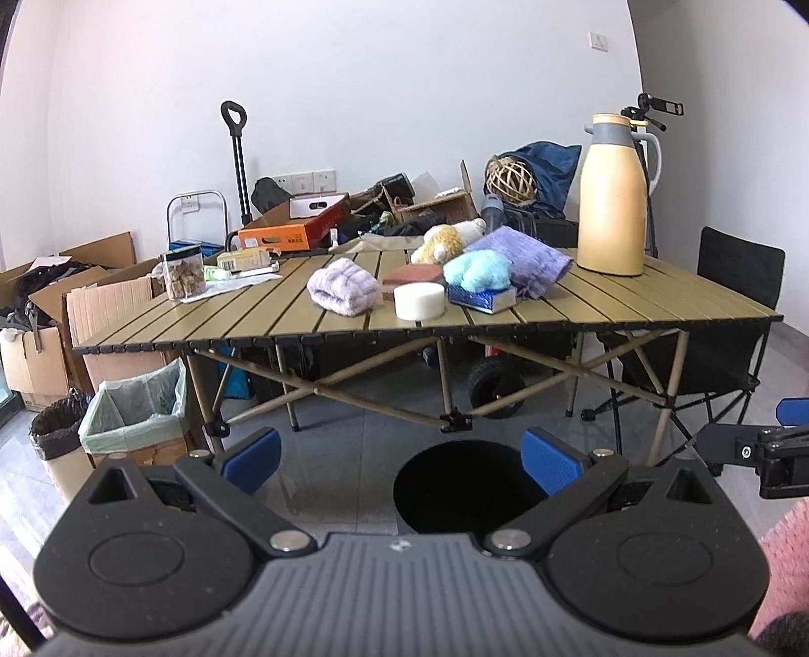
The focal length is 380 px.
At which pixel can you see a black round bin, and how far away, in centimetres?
(463, 487), 60.5 cm

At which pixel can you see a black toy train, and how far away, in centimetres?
I can't tell, because I don't see any black toy train.

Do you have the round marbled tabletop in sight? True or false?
false

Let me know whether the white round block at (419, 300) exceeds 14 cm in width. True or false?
false

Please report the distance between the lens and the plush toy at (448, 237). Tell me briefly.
Roughly 56.0 cm from the viewpoint.

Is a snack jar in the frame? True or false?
true

